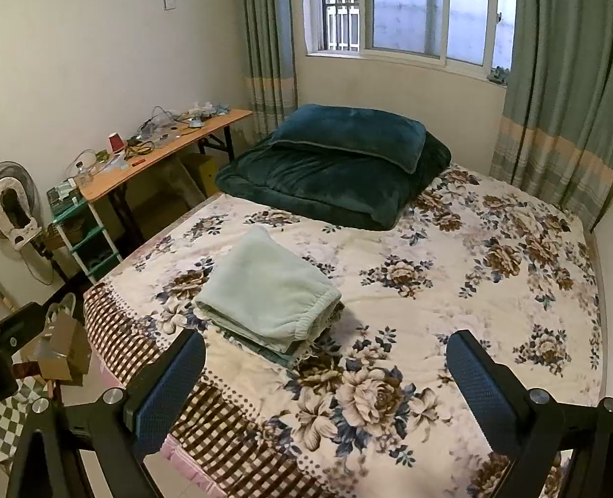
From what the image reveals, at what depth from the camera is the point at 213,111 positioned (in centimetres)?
178.3

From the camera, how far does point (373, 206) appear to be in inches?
42.65

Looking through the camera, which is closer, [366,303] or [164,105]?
[366,303]

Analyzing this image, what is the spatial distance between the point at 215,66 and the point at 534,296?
2.424 m

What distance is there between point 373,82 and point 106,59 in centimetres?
174.0

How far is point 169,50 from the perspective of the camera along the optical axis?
1.554m

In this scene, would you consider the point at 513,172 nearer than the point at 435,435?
No

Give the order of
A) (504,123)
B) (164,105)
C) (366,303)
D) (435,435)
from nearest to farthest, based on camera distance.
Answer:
(435,435)
(366,303)
(504,123)
(164,105)

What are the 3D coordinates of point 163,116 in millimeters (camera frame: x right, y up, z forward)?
(-960, 867, 1682)

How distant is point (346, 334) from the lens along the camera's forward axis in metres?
0.820

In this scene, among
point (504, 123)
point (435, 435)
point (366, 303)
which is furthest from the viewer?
point (504, 123)

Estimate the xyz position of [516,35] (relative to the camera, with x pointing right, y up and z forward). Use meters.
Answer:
(1.023, 1.069, 0.911)

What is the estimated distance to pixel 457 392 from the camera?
25.34 inches

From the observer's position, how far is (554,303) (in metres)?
0.784

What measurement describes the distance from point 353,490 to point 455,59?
2.084 metres

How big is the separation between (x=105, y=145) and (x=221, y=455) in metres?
1.840

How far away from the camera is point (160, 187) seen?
6.472 feet

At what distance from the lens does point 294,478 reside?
529 millimetres

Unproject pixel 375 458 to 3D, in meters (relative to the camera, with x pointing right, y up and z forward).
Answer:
(0.152, -0.487, 0.555)

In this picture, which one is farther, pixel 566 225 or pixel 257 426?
pixel 566 225

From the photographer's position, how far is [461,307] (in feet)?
2.767

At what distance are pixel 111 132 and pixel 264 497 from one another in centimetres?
201.1

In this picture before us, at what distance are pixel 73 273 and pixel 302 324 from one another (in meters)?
1.825
